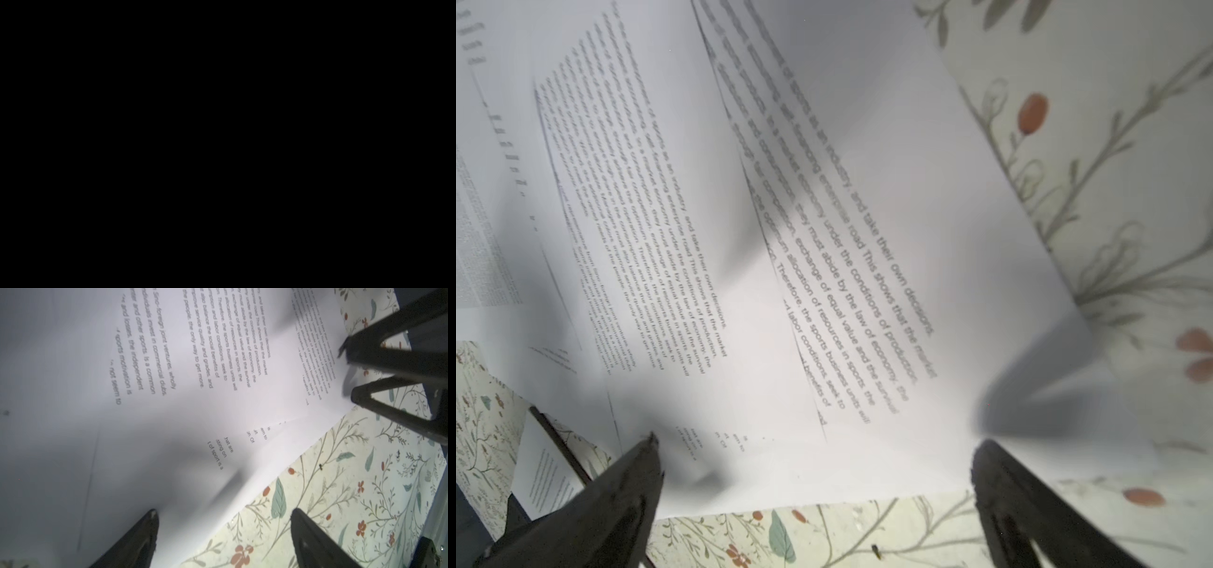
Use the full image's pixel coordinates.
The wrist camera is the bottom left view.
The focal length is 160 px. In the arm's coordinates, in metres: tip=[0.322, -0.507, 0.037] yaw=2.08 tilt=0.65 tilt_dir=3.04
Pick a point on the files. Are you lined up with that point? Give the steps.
Files: at (169, 409)
Spot straight below the gripper: (211, 505)
Offset right in the image ≈ -0.029 m
Offset up in the image ≈ 0.063 m
Image right, in the arm's axes = (cos(yaw), sin(yaw)) = (cos(2.08), sin(2.08)) = (-0.487, 0.873)
Image up, in the arm's axes = (-sin(yaw), cos(yaw)) = (-0.873, -0.487)
Move = offset right * image right + offset up * image up = -0.029 * (-0.487, 0.873) + 0.063 * (-0.873, -0.487) = (-0.041, -0.056) m
Goal = tip + move = (0.322, -0.507) + (-0.041, -0.056) = (0.281, -0.563) m
Distance to move = sqrt((-0.041)^2 + (-0.056)^2) = 0.069 m
Lined up (within 0.02 m)? 0.069 >= 0.02, so no
